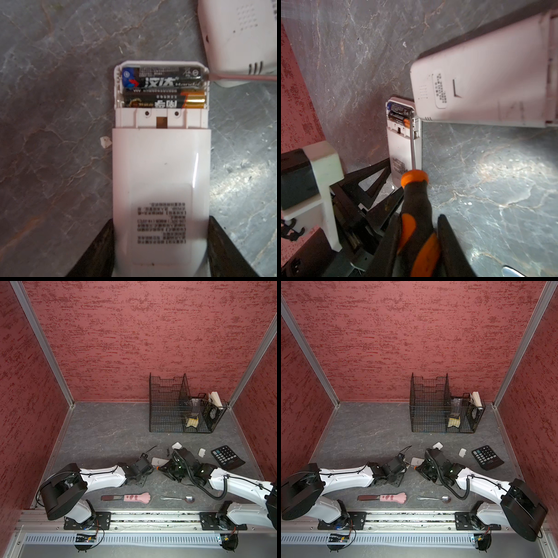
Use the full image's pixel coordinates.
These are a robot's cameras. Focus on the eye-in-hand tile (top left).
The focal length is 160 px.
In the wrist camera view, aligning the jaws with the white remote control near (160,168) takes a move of 0 centimetres right and 4 centimetres up.
